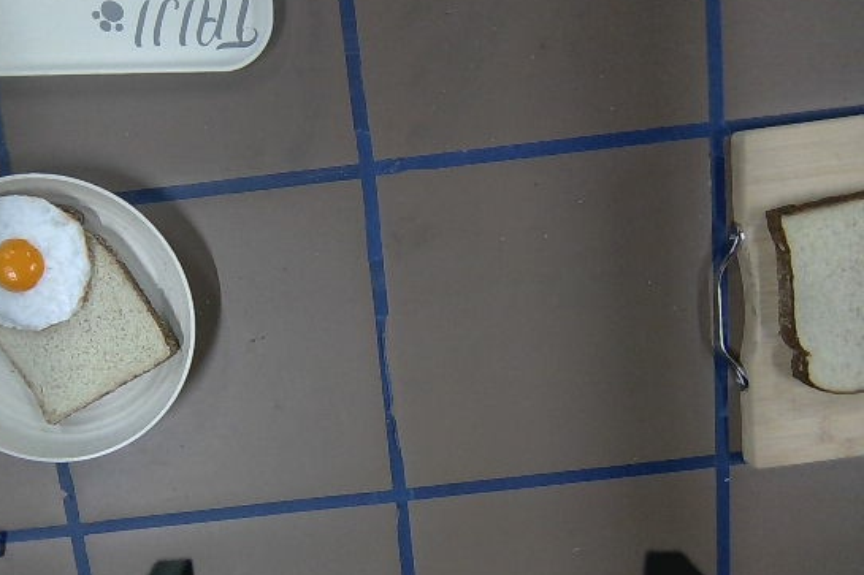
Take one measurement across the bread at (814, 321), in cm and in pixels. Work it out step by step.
Real size ≈ 12.6 cm
Opposite edges: (814, 201), (814, 387)
Size in the image = 387 − 201 = 186 px
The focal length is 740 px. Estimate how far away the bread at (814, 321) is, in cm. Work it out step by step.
Depth = focal length × real size ÷ size in the image = 740 × 12.6 ÷ 186 = 50.1 cm
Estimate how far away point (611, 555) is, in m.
0.55
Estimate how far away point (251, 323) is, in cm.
52.2
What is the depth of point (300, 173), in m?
0.50
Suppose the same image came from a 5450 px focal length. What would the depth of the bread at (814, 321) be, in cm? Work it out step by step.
Depth = focal length × real size ÷ size in the image = 5450 × 12.6 ÷ 186 = 369.2 cm
